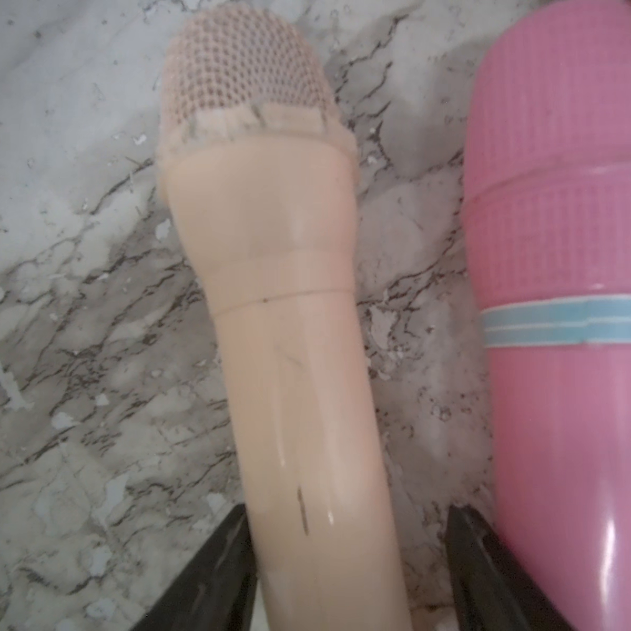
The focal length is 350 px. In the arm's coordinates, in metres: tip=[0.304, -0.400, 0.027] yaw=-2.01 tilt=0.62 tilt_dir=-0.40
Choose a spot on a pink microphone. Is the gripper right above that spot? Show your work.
Pink microphone: at (574, 327)
Where the gripper would land: (352, 507)
Offset right in the picture: about 0.048 m
Offset up in the picture: about 0.044 m
Picture right, in the arm's axes = (cos(yaw), sin(yaw)) = (cos(-2.01), sin(-2.01)) = (-0.425, -0.905)
Picture up, in the arm's axes = (-sin(yaw), cos(yaw)) = (0.905, -0.425)
Move = offset right * picture right + offset up * picture up = 0.048 * (-0.425, -0.905) + 0.044 * (0.905, -0.425) = (0.019, -0.062) m
Target = tip + move = (0.304, -0.400) + (0.019, -0.062) = (0.323, -0.462) m
Length of the move = sqrt(0.019^2 + (-0.062)^2) = 0.065 m
Lined up (within 0.02 m)? 0.065 >= 0.02, so no
